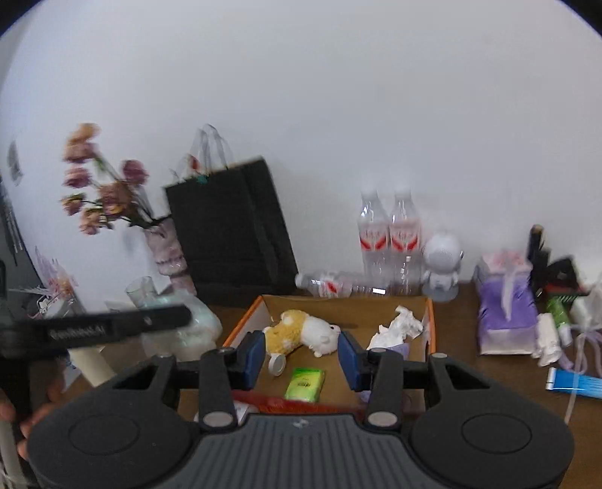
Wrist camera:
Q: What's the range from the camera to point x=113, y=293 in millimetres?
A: 1226 mm
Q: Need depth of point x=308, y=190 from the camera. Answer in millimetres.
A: 598 mm
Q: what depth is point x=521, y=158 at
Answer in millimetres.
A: 389 mm
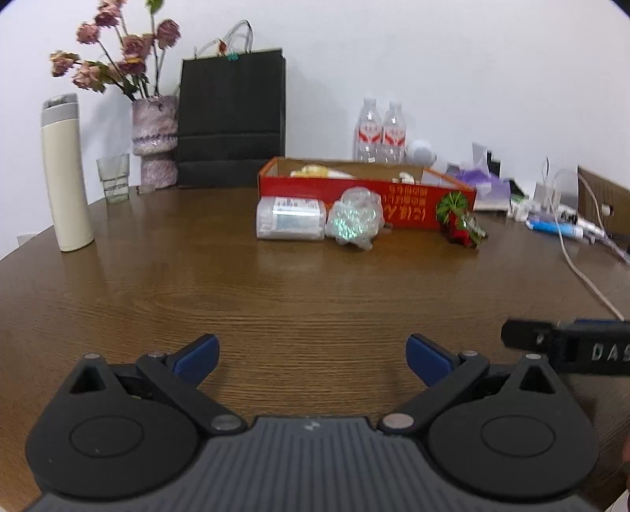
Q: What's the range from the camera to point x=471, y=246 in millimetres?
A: 379 mm
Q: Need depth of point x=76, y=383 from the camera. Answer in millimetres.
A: 62 mm
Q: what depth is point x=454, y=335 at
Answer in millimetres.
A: 212 mm
